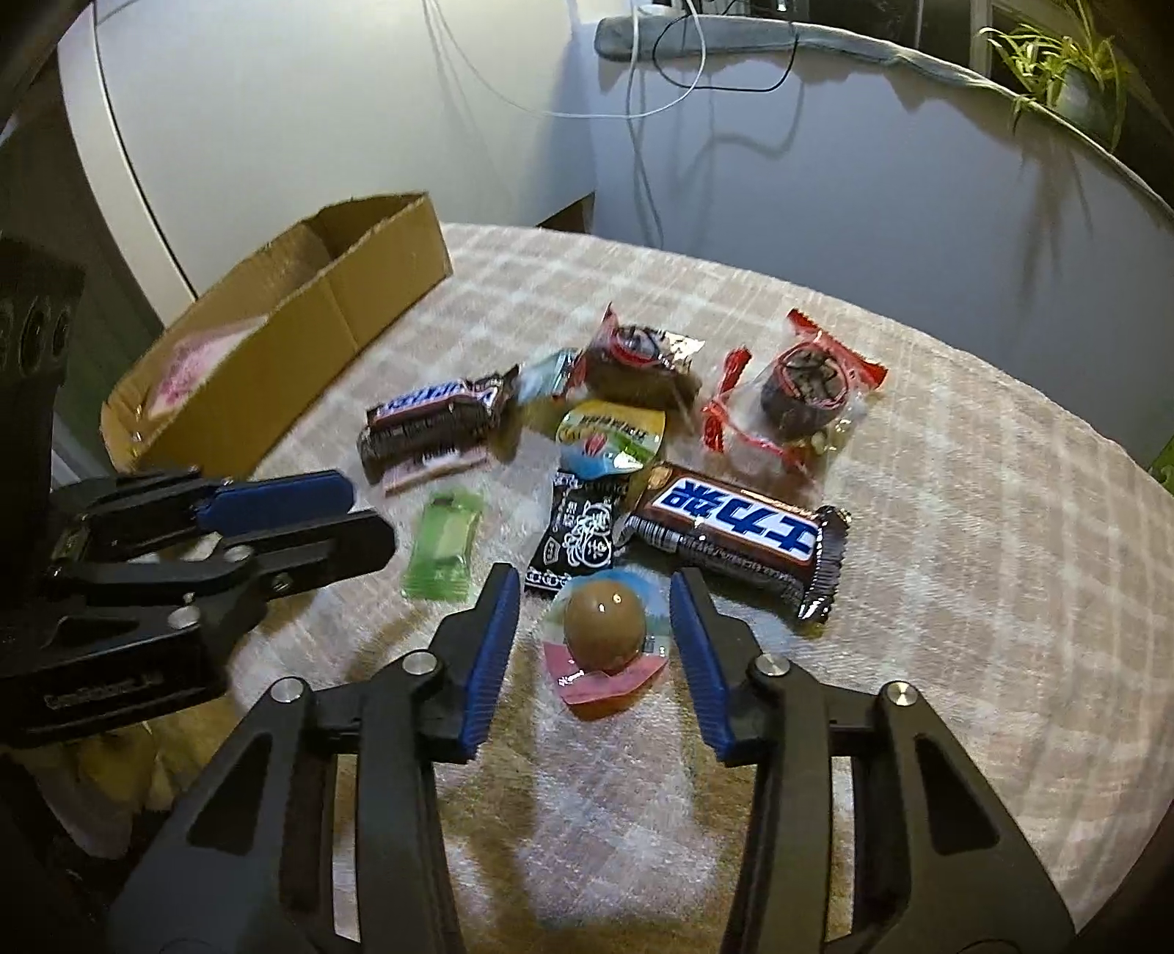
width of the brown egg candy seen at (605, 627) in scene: 2.4 cm.
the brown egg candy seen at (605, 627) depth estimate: 12.4 cm.
